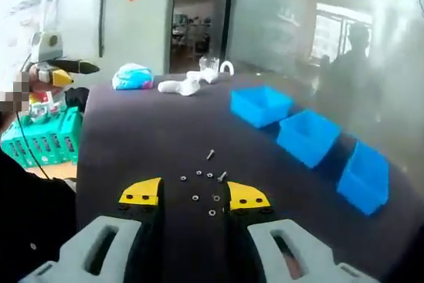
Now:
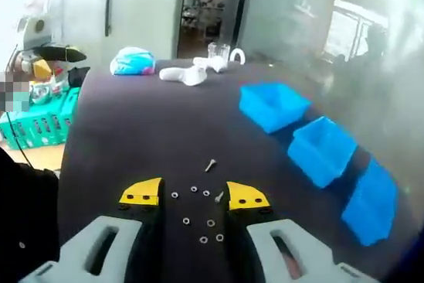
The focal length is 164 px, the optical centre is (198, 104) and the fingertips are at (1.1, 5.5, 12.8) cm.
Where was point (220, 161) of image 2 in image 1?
[217, 154]
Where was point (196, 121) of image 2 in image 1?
[194, 123]
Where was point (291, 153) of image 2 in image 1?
[280, 141]
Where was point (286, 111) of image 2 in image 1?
[272, 108]
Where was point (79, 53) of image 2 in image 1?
[92, 66]
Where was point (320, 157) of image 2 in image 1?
[307, 141]
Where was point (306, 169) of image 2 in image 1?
[295, 152]
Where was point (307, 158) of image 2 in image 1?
[295, 143]
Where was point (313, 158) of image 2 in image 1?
[301, 143]
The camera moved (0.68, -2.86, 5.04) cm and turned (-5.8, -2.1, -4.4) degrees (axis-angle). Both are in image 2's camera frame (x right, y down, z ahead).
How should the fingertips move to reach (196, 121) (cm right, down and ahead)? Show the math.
Match in image 1: (194, 123)
Lens distortion: small
Without the rotation = (194, 123) rotated by (5.8, 2.1, 4.4) degrees = (199, 106)
Disparity in y = 106 - 121 = -15 px
Pixels from centre = 106 - 104 = 2 px
Depth = (focal length · move down - pixels from centre · move ahead) / disparity = (164 · (-2.86) - 2 · 5.04) / (-15) = (-469.04 - 10.08) / (-15) = -479.12 / (-15) = 31.9 cm
Right of the camera = (x - centre x) · depth / focal length = (196 - 198) · 31.9 / 164 = -0.4 cm
Down from the camera = (y - centre y) · depth / focal length = (121 - 104) · 31.9 / 164 = 3.3 cm
From the fingertips = (right, down, depth) - fingertips = (-0.4, 3.3, 31.9) - (1.1, 5.5, 12.8) = (-1.5, -2.2, 19.1) cm
Would closing now pinch that exact spot? no
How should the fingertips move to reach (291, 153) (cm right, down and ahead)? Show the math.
Match in image 1: (280, 141)
Lens distortion: too large to triangulate
Depth by eye ≈ 26.2 cm
Right of the camera ≈ 17.5 cm
Down from the camera ≈ 9.2 cm
From the fingertips = (right, down, depth) - fingertips = (17.5, 9.2, 26.2) - (1.1, 5.5, 12.8) = (16.4, 3.7, 13.4) cm
Would closing now pinch that exact spot? no
